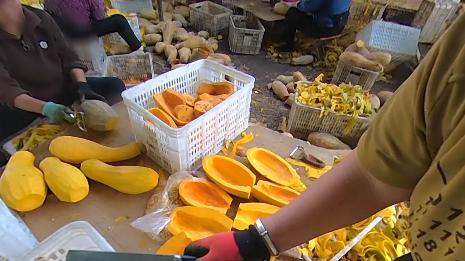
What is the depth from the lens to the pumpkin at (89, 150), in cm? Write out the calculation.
Edge pixels: (49, 145), (140, 154)
Real span across the line of sight: about 42.7 cm
Span in pixels = sqrt((140 - 49)^2 + (154 - 145)^2) = 91 px
Focal length: about 230 px
Depth = focal length * real span / span in pixels = 230 * 42.7 / 91 = 107.9 cm
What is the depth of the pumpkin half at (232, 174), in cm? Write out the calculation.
Edge pixels: (202, 161), (252, 186)
Real span across the line of sight: about 24.6 cm
Span in pixels = sqrt((252 - 202)^2 + (186 - 161)^2) = 56 px
Depth = focal length * real span / span in pixels = 230 * 24.6 / 56 = 101.0 cm
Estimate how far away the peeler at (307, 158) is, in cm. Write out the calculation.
Edge pixels: (290, 153), (325, 165)
Real span across the line of sight: about 18.5 cm
Span in pixels = sqrt((325 - 290)^2 + (165 - 153)^2) = 37 px
Depth = focal length * real span / span in pixels = 230 * 18.5 / 37 = 115.0 cm
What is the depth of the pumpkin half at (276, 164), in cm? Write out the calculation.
Edge pixels: (247, 150), (297, 181)
Real span across the line of sight: about 27.3 cm
Span in pixels = sqrt((297 - 247)^2 + (181 - 150)^2) = 59 px
Depth = focal length * real span / span in pixels = 230 * 27.3 / 59 = 106.4 cm
